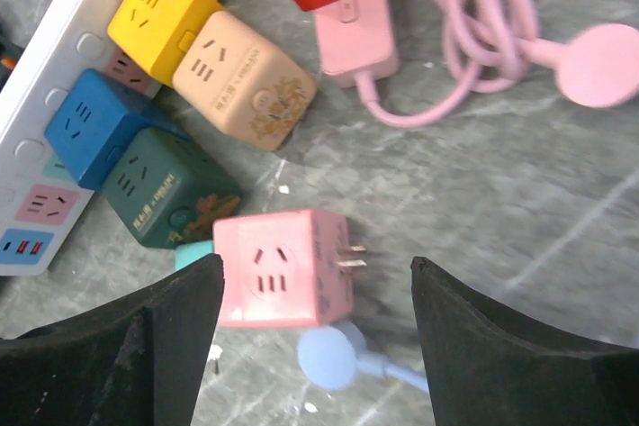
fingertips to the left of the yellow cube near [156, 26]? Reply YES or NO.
NO
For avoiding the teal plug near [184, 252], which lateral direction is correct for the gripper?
right
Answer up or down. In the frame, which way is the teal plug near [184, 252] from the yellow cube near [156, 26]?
down
